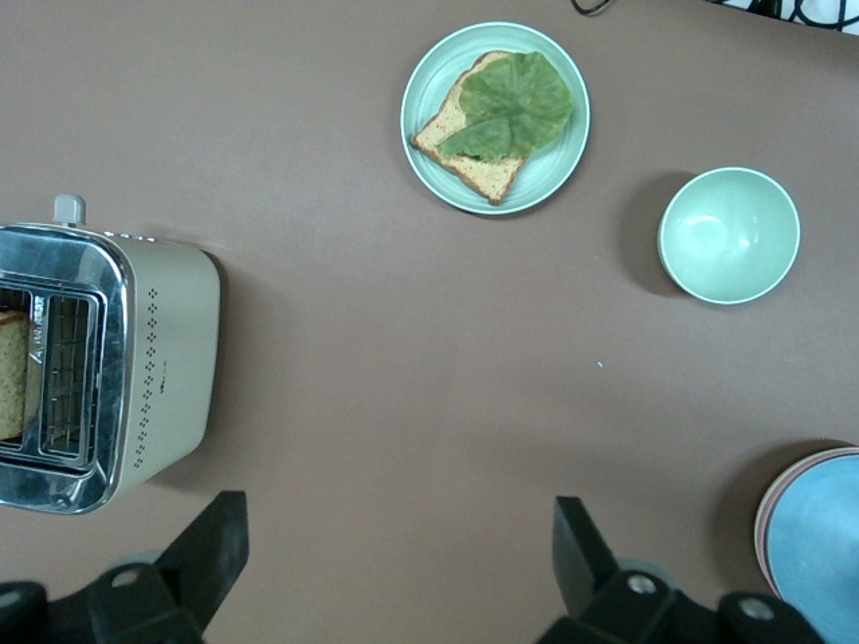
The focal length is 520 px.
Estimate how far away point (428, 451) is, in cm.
60.5
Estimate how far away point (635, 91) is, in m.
0.559
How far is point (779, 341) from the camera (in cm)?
56.9
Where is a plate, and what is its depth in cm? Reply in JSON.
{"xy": [454, 54], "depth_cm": 56.0}
